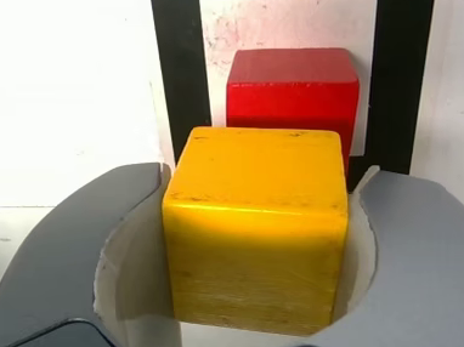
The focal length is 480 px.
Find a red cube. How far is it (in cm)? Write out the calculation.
Position in the image: (293, 96)
Edge pixels: (226, 86), (357, 109)
Size in pixels = √((357 − 226)² + (109 − 86)²) = 133 px
True size ≈ 4.0 cm
Distance = focal length × true size / size in pixels = 480 × 4.0 / 133 = 14.4 cm
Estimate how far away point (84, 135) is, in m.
0.213
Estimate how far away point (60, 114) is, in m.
0.210
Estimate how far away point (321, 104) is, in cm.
14.4
